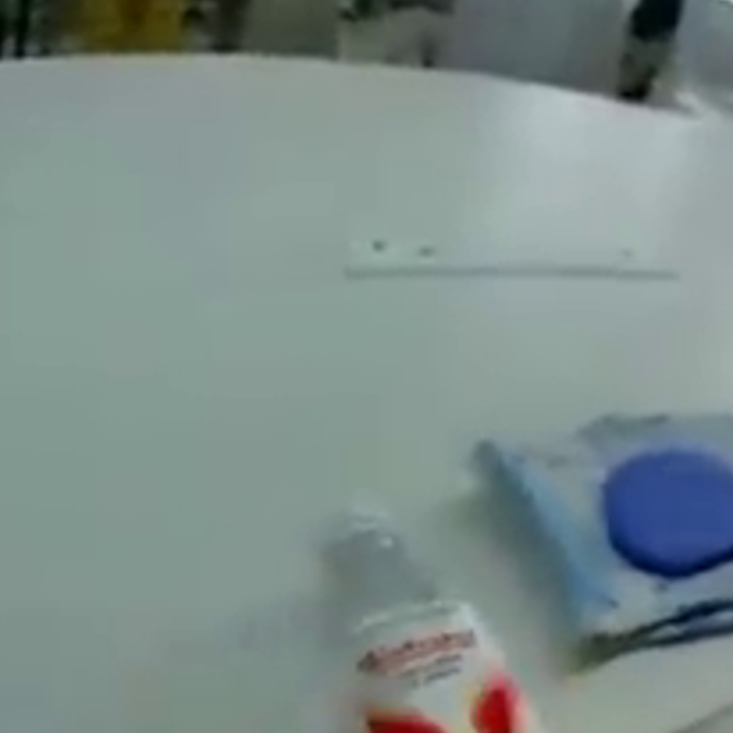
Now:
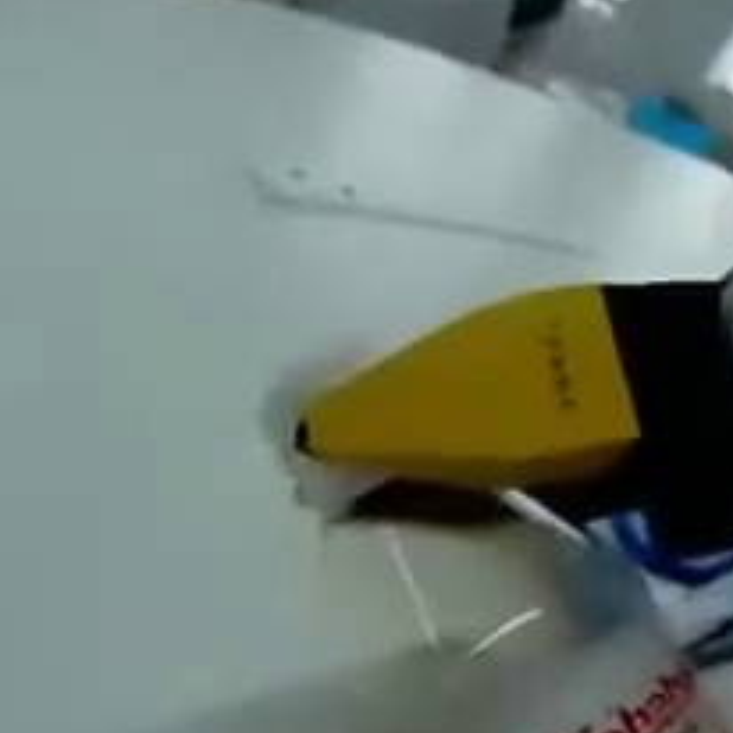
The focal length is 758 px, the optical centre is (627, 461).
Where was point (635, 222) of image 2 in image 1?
[724, 237]
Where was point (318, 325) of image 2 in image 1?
[381, 379]
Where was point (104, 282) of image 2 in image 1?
[212, 362]
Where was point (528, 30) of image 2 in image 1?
[651, 43]
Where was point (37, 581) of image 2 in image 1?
[154, 577]
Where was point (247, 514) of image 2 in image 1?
[304, 528]
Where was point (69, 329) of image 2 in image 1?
[184, 401]
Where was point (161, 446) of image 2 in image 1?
[247, 483]
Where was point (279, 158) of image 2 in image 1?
[367, 230]
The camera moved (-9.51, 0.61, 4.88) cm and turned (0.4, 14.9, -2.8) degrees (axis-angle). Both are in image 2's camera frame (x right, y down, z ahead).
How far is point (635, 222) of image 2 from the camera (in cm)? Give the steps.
In image 1: (724, 237)
Lens distortion: too large to triangulate
Depth by eye ≈ 70.9 cm
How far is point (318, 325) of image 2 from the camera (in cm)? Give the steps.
In image 1: (381, 379)
Lens distortion: too large to triangulate
Depth by eye ≈ 28.8 cm
